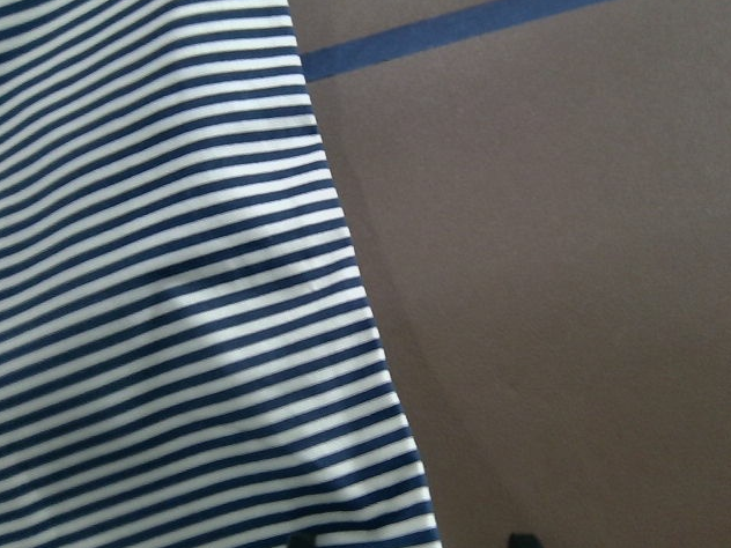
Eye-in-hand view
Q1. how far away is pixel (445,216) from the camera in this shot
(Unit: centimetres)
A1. approx. 16.2 cm

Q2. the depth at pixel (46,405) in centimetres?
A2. approx. 14.9 cm

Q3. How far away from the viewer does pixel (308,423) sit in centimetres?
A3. approx. 14.4 cm

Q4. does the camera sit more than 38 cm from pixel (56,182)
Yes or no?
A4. no

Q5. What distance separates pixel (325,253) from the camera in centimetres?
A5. approx. 15.5 cm

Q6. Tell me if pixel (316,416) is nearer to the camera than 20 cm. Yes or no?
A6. yes

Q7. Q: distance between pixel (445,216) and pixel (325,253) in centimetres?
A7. approx. 3.8 cm

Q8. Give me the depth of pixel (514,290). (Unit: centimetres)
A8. approx. 15.8 cm

